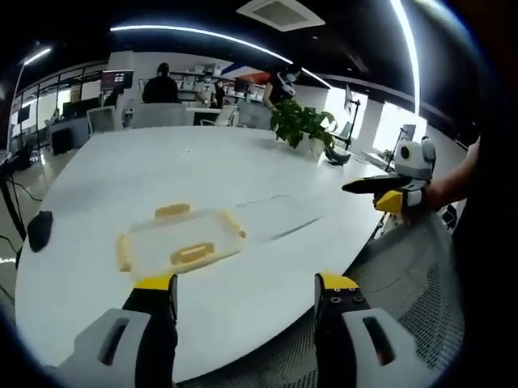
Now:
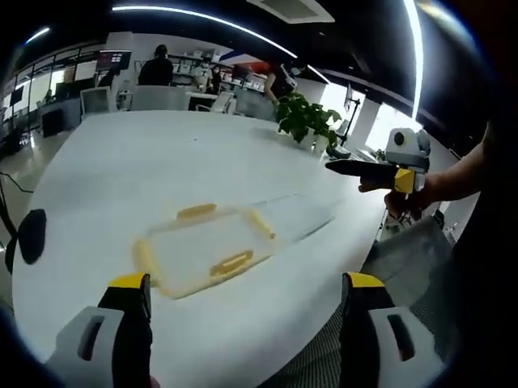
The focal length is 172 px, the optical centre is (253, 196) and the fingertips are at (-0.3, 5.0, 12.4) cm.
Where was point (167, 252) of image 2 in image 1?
[143, 244]
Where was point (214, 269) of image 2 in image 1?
[173, 258]
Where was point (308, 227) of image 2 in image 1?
[286, 227]
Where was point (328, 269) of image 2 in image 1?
[301, 268]
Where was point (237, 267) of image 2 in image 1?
[198, 258]
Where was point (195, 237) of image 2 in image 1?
[169, 232]
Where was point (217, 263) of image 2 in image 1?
[175, 251]
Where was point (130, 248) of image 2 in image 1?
[115, 242]
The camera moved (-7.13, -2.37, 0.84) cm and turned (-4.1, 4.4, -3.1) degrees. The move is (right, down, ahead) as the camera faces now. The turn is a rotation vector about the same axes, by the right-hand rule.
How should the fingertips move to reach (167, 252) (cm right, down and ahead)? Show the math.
Match in image 1: (143, 244)
Lens distortion: too large to triangulate
Estimated depth ≈ 19.2 cm
Right of the camera ≈ -11.0 cm
Down from the camera ≈ 7.2 cm
Offset = (right, down, depth) − fingertips = (-11.0, 7.2, 19.2) − (-0.3, 5.0, 12.4) = (-10.7, 2.2, 6.8) cm
Between the fingers? no
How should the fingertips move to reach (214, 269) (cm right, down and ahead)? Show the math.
Match in image 1: (173, 258)
Lens distortion: too large to triangulate
Estimated depth ≈ 17.0 cm
Right of the camera ≈ -4.3 cm
Down from the camera ≈ 7.9 cm
Offset = (right, down, depth) − fingertips = (-4.3, 7.9, 17.0) − (-0.3, 5.0, 12.4) = (-4.0, 2.9, 4.6) cm
Between the fingers? no
